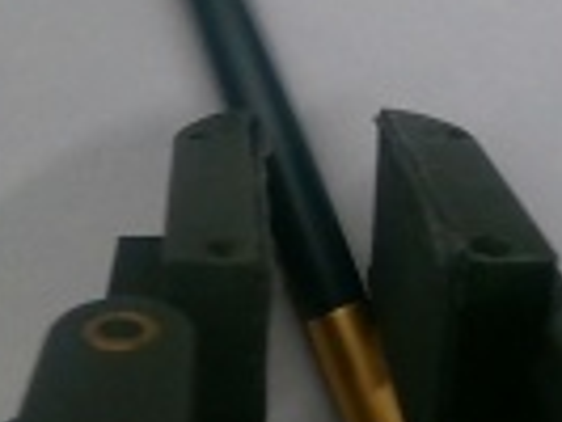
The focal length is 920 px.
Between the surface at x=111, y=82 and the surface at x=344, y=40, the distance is 2.9 centimeters.
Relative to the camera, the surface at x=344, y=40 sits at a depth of 11.4 centimeters.
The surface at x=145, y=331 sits 6.9 centimeters from the camera.
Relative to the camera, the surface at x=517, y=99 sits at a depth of 11.5 centimeters.
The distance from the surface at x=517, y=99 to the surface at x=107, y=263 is 5.4 centimeters.
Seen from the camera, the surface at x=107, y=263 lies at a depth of 10.8 centimeters.
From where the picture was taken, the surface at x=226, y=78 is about 11.1 centimeters away.
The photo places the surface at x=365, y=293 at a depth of 10.1 centimeters.
